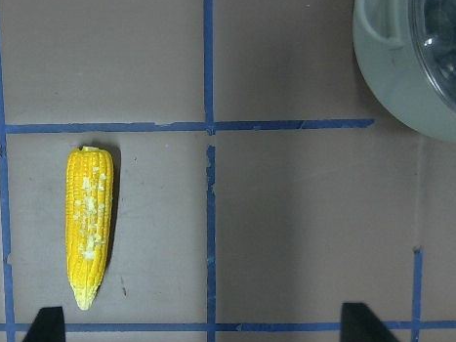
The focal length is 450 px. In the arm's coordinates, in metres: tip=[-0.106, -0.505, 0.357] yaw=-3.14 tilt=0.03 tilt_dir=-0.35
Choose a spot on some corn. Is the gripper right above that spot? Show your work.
Corn: pixel (90, 165)
Spot straight below the gripper: (183, 172)
Offset right in the image ≈ -0.100 m
Offset up in the image ≈ 0.014 m
Image right, in the arm's axes = (cos(yaw), sin(yaw)) = (cos(-3.14), sin(-3.14)) = (-1.000, -0.002)
Image up, in the arm's axes = (-sin(yaw), cos(yaw)) = (0.002, -1.000)
Move = offset right * image right + offset up * image up = -0.100 * (-1.000, -0.002) + 0.014 * (0.002, -1.000) = (0.100, -0.014) m
New position = tip + move = (-0.106, -0.505) + (0.100, -0.014) = (-0.006, -0.519) m
Distance to move = sqrt(0.100^2 + (-0.014)^2) = 0.101 m
Lined up (within 0.02 m)? 0.101 >= 0.02, so no
